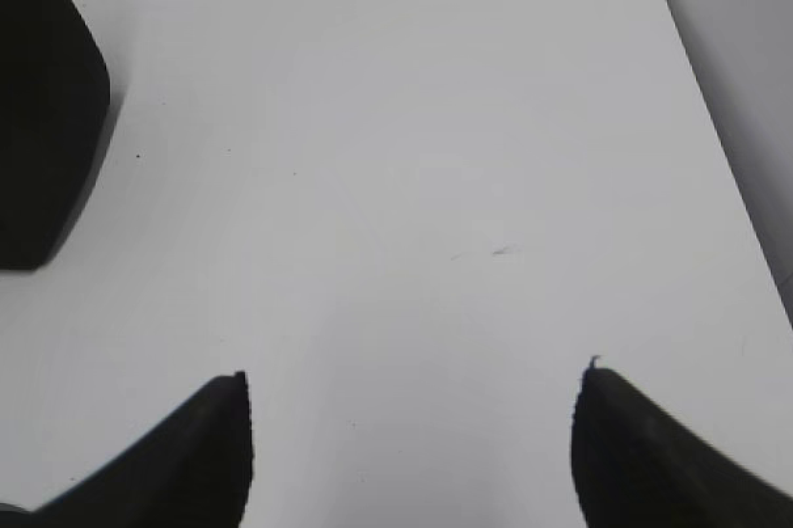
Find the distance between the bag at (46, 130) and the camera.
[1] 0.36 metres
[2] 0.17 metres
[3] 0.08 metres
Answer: 1
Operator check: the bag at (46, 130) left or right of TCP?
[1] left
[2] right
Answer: 1
